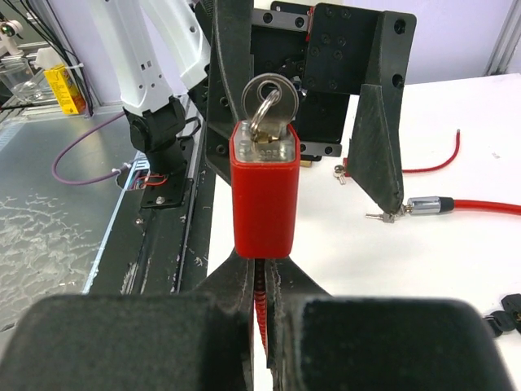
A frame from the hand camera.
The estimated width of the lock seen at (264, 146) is 1.8 cm.
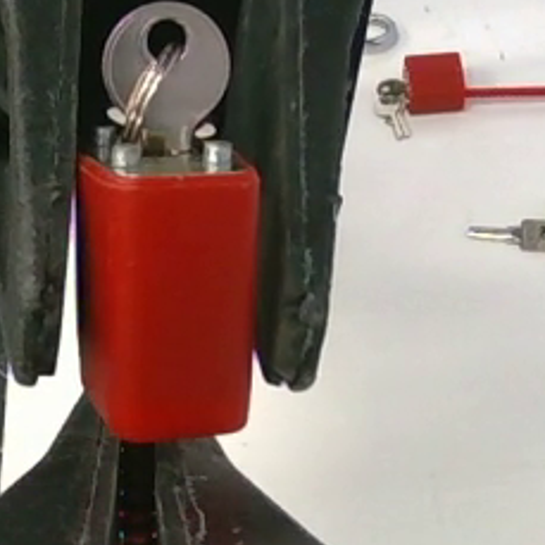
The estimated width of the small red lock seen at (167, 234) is 2.0 cm.
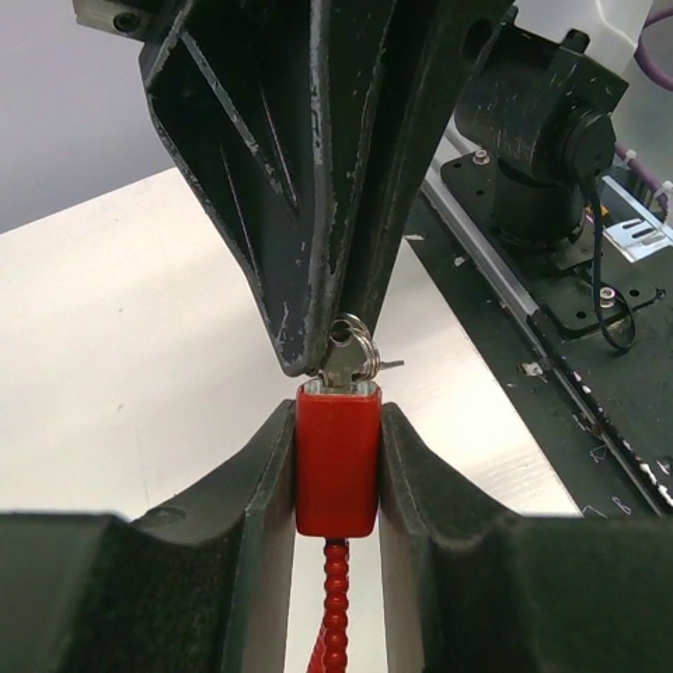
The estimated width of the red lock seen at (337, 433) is 1.6 cm.
